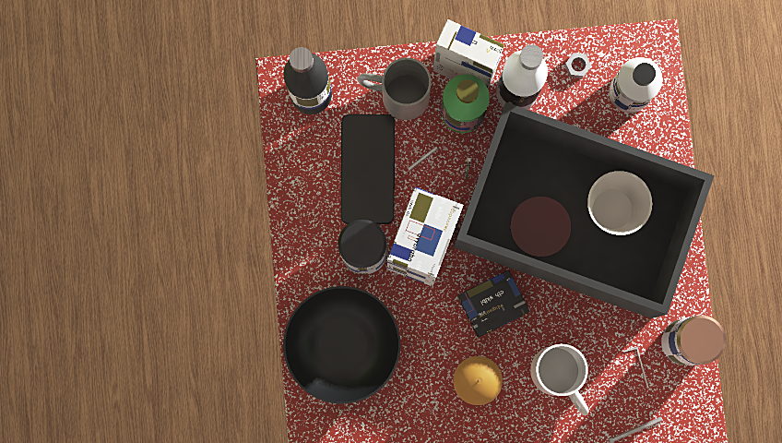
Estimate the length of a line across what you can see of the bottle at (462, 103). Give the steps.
True size ~ 6.2 cm
Endpoints: (442, 98), (486, 109)
Size in pixels = sqrt((486 - 442)**2 + (109 - 98)**2) = 45 px
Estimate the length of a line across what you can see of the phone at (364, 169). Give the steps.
True size ~ 7.6 cm
Endpoints: (341, 169), (394, 169)
Size in pixels = 394 - 341 = 53 px
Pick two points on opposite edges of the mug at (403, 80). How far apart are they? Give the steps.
True size ~ 7.8 cm
Endpoints: (382, 102), (421, 63)
Size in pixels = sqrt((421 - 382)**2 + (102 - 63)**2) = 55 px
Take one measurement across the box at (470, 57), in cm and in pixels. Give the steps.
True size ~ 8.8 cm
Endpoints: (436, 43), (496, 69)
Size in pixels = sqrt((496 - 436)**2 + (69 - 43)**2) = 65 px
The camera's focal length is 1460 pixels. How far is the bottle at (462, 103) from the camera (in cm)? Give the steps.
Depth = focal length * true size / size in pixels = 1460 * 6.2 / 45 = 201.2 cm
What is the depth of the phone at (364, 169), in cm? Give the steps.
Depth = focal length * true size / size in pixels = 1460 * 7.6 / 53 = 209.4 cm
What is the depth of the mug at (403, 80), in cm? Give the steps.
Depth = focal length * true size / size in pixels = 1460 * 7.8 / 55 = 207.1 cm
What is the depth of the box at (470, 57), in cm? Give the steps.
Depth = focal length * true size / size in pixels = 1460 * 8.8 / 65 = 197.7 cm
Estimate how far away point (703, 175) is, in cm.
197.6
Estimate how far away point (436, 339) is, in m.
2.07
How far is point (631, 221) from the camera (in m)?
2.07
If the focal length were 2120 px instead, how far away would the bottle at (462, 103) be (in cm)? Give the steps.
Depth = focal length * true size / size in pixels = 2120 * 6.2 / 45 = 292.1 cm
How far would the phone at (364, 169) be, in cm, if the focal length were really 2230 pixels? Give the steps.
Depth = focal length * true size / size in pixels = 2230 * 7.6 / 53 = 319.8 cm
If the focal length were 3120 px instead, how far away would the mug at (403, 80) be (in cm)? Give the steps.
Depth = focal length * true size / size in pixels = 3120 * 7.8 / 55 = 442.5 cm
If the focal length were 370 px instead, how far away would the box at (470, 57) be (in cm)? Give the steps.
Depth = focal length * true size / size in pixels = 370 * 8.8 / 65 = 50.1 cm
